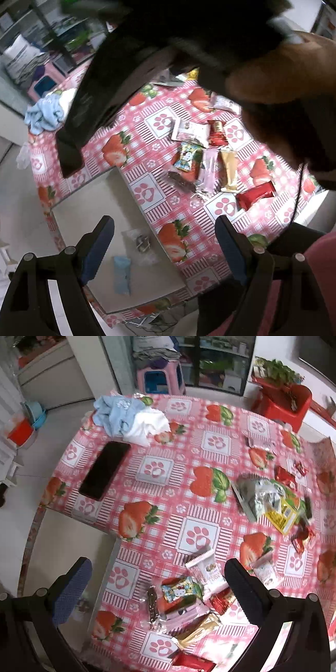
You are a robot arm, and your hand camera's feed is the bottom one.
Measured from the camera, the white packet at (207, 571) is 265 millimetres away.
Measured from the camera, the cartoon-printed packet at (179, 589) is 264 millimetres away.
Of the pink packet at (186, 615) and the black phone at (105, 470), the one farther from the camera is the black phone.
In this image, the depth of the surface at (290, 464) is roughly 356 millimetres.
Of the gold packet at (197, 631) and the surface at (83, 500), the one sitting further away is the surface at (83, 500).
The z-distance from the camera to the surface at (41, 573) is 275 millimetres.
In the depth comparison of the surface at (96, 585) and the surface at (77, 455), the closer one is the surface at (96, 585).
The direct distance between the black phone at (105, 470) and the gold packet at (197, 631) works out to 407 millimetres.
